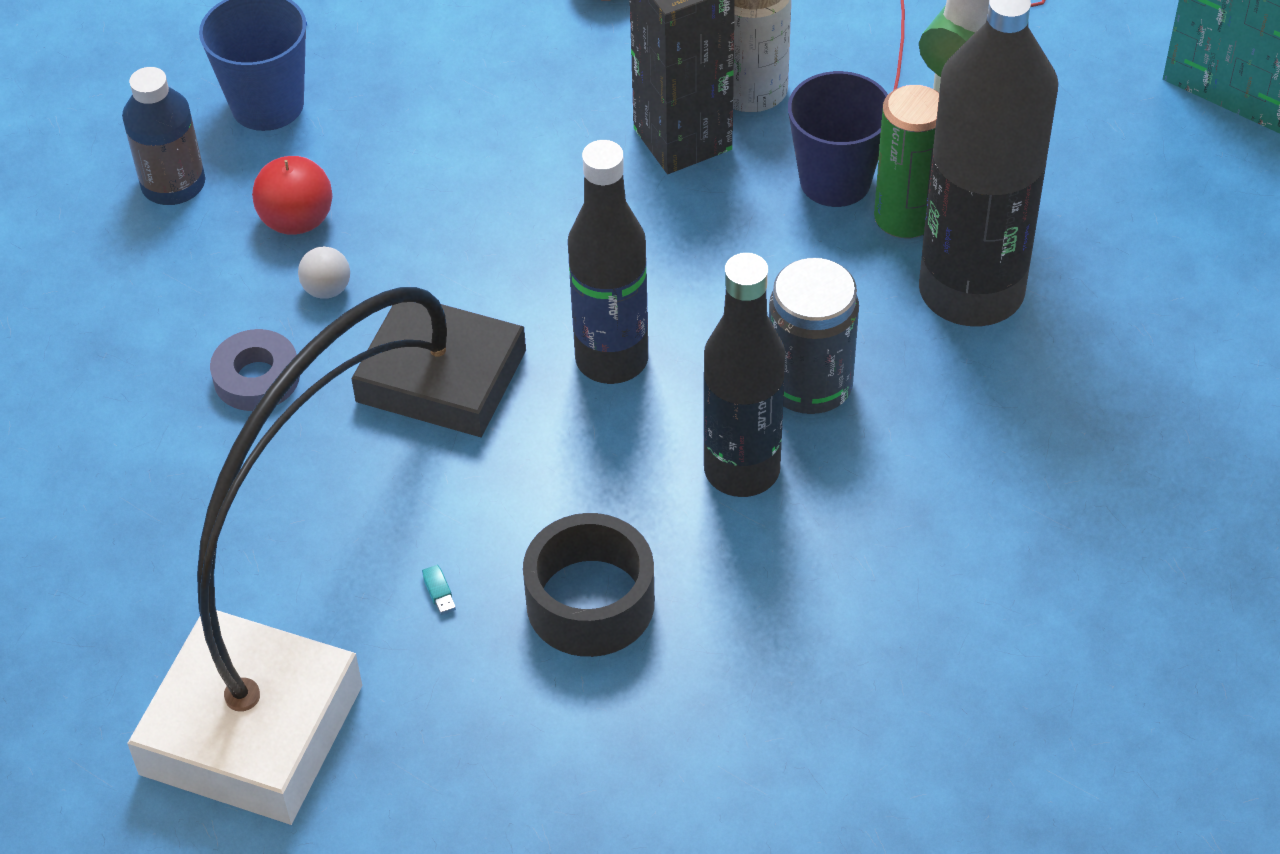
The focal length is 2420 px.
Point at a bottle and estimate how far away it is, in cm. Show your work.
Position in the image: (987, 170)
Endpoints: (932, 155), (1045, 168)
Span in pixels = sqrt((1045 - 932)^2 + (168 - 155)^2) = 114 px
Actual span ≈ 8.7 cm
Depth = focal length * actual span / span in pixels = 2420 * 8.7 / 114 = 184.7 cm
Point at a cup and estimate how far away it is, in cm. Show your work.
Position in the image: (836, 135)
Endpoints: (823, 204), (841, 71)
Span in pixels = sqrt((841 - 823)^2 + (204 - 71)^2) = 134 px
Actual span ≈ 11.2 cm
Depth = focal length * actual span / span in pixels = 2420 * 11.2 / 134 = 202.3 cm
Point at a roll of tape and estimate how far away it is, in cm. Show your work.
Position in the image: (583, 546)
Endpoints: (586, 513), (591, 656)
Span in pixels = sqrt((591 - 586)^2 + (656 - 513)^2) = 143 px
Actual span ≈ 10.7 cm
Depth = focal length * actual span / span in pixels = 2420 * 10.7 / 143 = 181.1 cm
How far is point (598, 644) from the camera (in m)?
1.773
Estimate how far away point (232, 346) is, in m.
1.952
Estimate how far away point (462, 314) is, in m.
1.948
